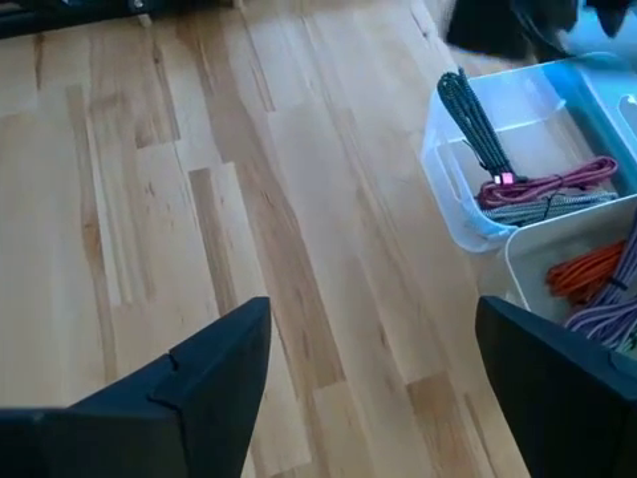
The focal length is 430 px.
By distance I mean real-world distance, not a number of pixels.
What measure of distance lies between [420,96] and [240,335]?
0.435 metres

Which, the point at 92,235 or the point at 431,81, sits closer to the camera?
the point at 92,235

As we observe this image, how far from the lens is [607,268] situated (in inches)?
13.52

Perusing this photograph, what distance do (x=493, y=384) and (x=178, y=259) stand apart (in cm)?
34.2

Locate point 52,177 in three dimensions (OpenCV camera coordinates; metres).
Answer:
(-0.255, -0.059, 0.424)

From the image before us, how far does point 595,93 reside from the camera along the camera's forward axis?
0.407 metres

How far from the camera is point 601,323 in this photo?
328 millimetres

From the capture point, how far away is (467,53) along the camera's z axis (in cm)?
48.4

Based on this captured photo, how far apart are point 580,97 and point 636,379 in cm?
45.8

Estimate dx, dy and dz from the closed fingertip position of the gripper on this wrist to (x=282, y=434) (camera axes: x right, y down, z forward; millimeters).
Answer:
(-45, 137, 233)

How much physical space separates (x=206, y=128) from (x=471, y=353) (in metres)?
0.335

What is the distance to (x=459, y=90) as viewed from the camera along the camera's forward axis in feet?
1.157

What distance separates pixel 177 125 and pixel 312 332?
25.2cm

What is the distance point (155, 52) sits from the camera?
18.95 inches

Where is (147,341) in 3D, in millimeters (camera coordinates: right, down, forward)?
(-143, 86, 367)

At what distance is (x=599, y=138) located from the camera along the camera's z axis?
42.5cm

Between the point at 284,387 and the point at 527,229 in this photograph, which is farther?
the point at 284,387

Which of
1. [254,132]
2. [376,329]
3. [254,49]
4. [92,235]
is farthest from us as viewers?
[254,49]

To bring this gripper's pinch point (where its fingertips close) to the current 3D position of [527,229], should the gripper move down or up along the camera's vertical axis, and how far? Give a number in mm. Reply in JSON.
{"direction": "up", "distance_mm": 26}

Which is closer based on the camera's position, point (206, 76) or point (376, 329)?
point (376, 329)

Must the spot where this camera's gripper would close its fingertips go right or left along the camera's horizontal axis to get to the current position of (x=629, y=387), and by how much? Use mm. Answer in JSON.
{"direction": "right", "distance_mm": 29}

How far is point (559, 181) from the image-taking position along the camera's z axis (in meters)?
0.377

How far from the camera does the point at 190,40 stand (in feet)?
1.600

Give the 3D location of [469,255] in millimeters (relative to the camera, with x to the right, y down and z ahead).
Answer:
(141, 16, 396)

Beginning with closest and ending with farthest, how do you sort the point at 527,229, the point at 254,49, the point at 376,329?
the point at 527,229 < the point at 376,329 < the point at 254,49

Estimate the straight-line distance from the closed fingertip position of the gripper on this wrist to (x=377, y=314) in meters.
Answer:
0.274

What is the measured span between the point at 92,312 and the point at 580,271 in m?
0.417
